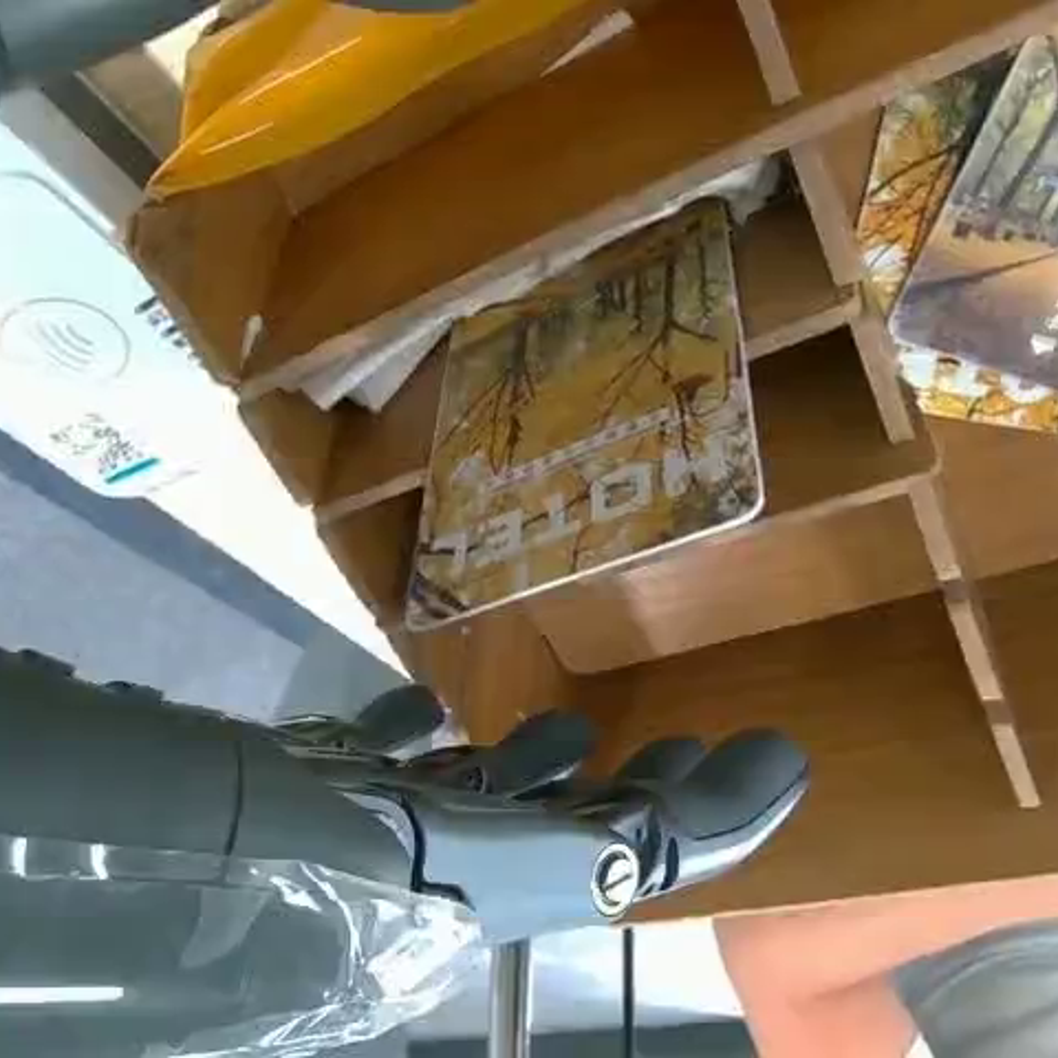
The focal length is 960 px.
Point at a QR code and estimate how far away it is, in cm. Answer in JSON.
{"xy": [89, 439], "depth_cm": 25.4}
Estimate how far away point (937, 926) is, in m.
0.51
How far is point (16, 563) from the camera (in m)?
1.75
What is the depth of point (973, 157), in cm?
15.8
